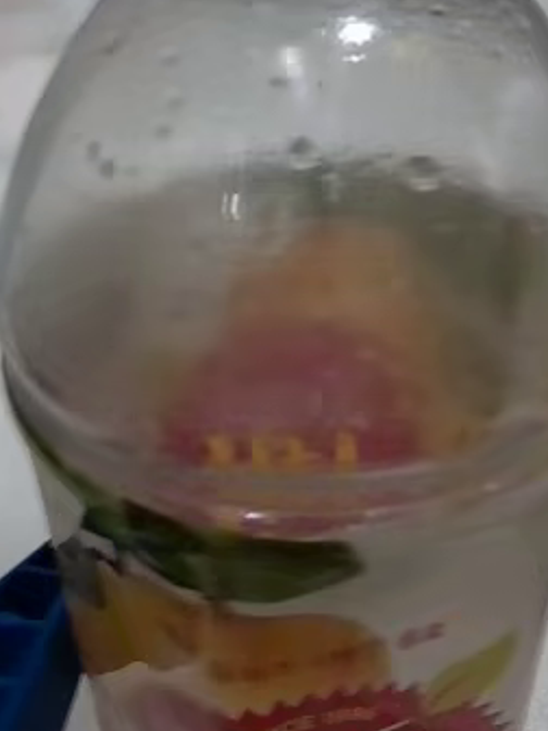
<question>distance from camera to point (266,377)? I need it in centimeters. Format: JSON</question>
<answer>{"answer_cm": 7.0}</answer>
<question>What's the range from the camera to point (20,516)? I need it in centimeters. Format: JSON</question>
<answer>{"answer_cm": 25.8}</answer>
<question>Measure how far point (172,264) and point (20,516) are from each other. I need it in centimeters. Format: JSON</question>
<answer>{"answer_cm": 20.5}</answer>
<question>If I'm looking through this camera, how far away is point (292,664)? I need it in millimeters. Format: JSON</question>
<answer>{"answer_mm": 83}</answer>
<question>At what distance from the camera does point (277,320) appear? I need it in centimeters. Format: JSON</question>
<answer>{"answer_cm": 7.0}</answer>
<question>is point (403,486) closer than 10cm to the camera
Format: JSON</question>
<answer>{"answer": true}</answer>
